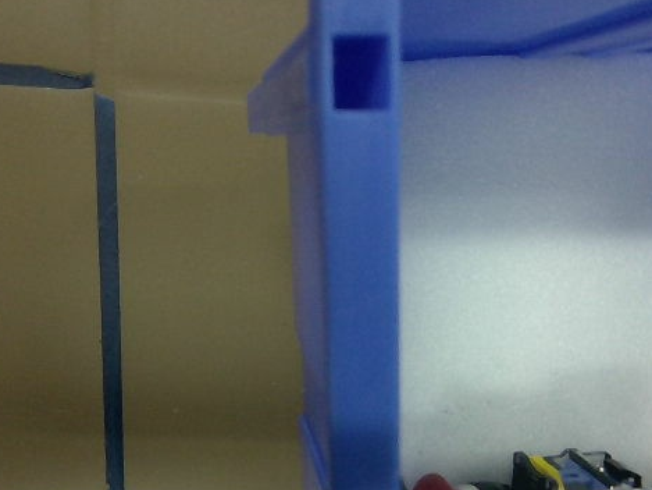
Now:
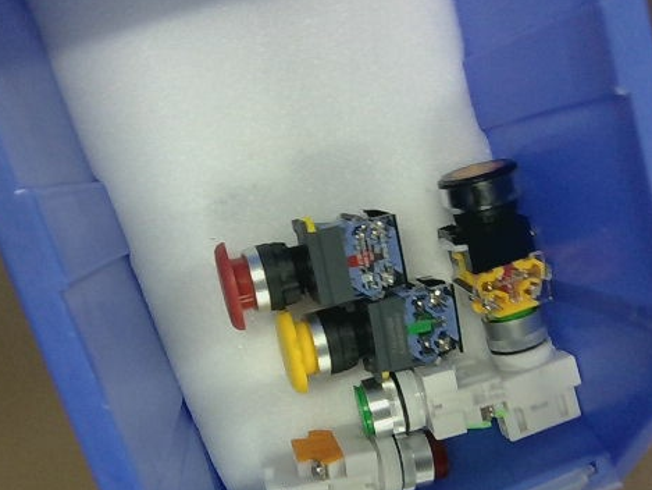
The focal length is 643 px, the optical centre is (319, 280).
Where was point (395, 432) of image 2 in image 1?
out of view
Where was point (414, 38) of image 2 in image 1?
out of view
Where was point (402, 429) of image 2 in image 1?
out of view
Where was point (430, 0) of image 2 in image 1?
out of view
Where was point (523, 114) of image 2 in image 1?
out of view
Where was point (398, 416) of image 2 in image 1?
out of view
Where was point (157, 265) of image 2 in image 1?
out of view
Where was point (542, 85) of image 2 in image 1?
out of view
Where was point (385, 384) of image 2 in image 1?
out of view
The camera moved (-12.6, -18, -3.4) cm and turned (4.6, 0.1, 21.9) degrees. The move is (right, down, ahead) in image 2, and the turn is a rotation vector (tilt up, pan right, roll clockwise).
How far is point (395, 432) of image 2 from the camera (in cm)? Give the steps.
Match in image 1: out of view, so can't triangulate
Depth ≈ 28.6 cm
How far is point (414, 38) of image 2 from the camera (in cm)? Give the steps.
Match in image 1: out of view, so can't triangulate
Depth ≈ 29.8 cm
